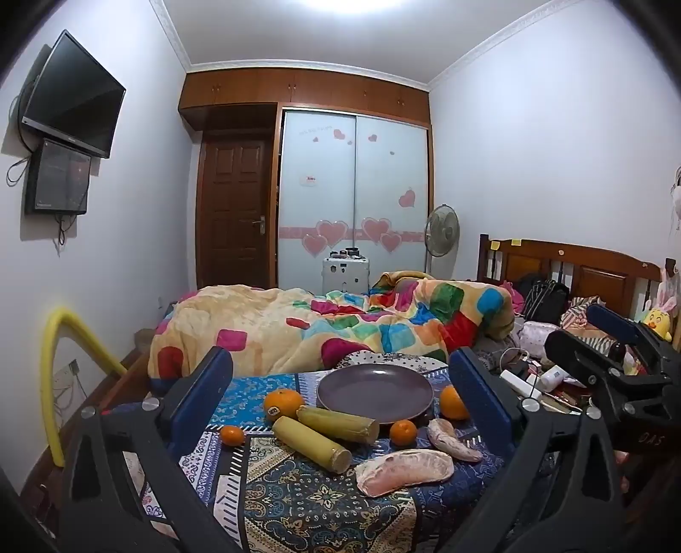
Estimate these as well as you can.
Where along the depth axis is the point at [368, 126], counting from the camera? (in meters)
2.240 meters
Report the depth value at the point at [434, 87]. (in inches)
84.0 inches
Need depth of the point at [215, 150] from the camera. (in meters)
2.504 meters
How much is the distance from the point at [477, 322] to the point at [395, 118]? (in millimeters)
2268 millimeters
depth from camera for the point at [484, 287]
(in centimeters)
82.3 centimeters
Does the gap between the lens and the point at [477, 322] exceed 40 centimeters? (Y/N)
Y
